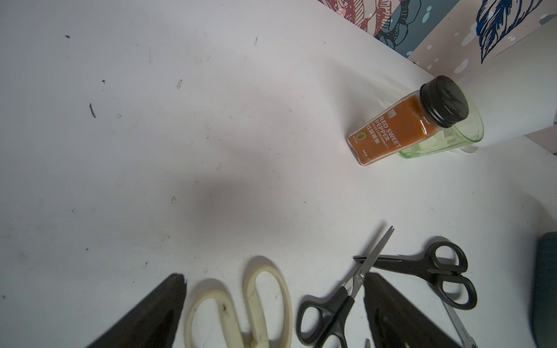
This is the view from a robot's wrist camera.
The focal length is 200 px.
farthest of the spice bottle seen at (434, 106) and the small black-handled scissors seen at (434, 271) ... the small black-handled scissors
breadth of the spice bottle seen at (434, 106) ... 42 millimetres
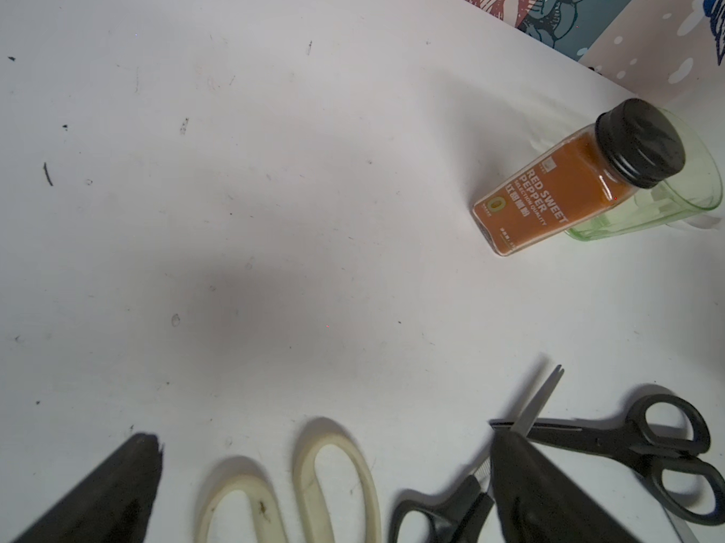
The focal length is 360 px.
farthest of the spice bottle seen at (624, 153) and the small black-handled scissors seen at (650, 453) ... the small black-handled scissors
